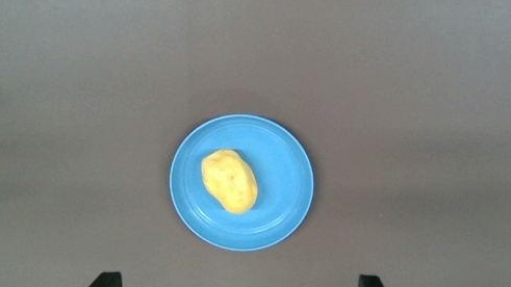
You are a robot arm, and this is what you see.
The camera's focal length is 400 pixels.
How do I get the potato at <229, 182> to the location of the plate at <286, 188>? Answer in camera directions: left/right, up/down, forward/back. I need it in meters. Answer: right by 0.075m; down by 0.014m; forward by 0.051m
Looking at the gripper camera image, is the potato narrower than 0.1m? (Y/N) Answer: Y
